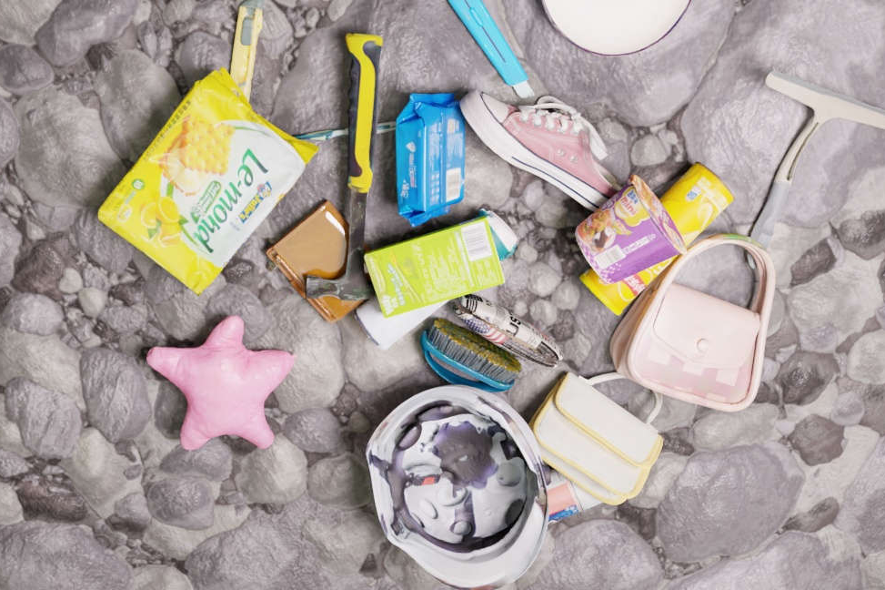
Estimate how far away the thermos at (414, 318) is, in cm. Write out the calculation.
Edge pixels: (368, 335), (507, 222)
Physical span parallel to the image plane ≈ 22.9 cm
Apparent span = √((507 - 368)² + (335 - 222)²) = 179 px
Focal length ≈ 830 px
Depth = focal length · physical span / apparent span = 830 · 22.9 / 179 = 106.2 cm
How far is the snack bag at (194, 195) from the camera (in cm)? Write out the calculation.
Edge pixels: (259, 114), (149, 258)
Physical span parallel to the image plane ≈ 21.7 cm
Apparent span = √((259 - 149)² + (258 - 114)²) = 181 px
Depth = focal length · physical span / apparent span = 830 · 21.7 / 181 = 99.5 cm
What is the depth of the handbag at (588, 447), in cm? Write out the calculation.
Edge pixels: (535, 438), (662, 438)
Physical span parallel to the image plane ≈ 17.2 cm
Apparent span = 662 - 535 = 127 px
Depth = focal length · physical span / apparent span = 830 · 17.2 / 127 = 112.4 cm
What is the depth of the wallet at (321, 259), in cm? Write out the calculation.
Edge pixels: (294, 226), (360, 305)
Physical span parallel to the image plane ≈ 13.1 cm
Apparent span = √((360 - 294)² + (305 - 226)²) = 103 px
Depth = focal length · physical span / apparent span = 830 · 13.1 / 103 = 105.6 cm
